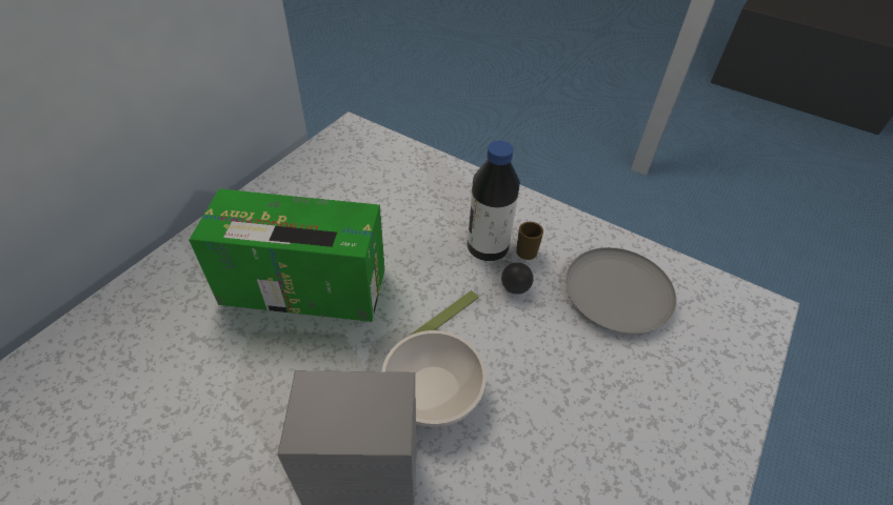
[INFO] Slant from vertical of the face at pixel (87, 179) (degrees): 0°
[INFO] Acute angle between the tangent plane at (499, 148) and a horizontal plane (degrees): 0°
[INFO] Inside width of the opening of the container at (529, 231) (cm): 3 centimeters
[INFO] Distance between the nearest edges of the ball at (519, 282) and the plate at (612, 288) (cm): 4 centimeters
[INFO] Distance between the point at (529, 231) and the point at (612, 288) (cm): 13 centimeters
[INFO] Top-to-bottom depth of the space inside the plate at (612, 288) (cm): 1 centimeter
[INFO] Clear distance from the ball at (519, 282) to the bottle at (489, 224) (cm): 3 centimeters
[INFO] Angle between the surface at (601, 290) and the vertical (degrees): 90°
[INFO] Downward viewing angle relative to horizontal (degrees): 48°
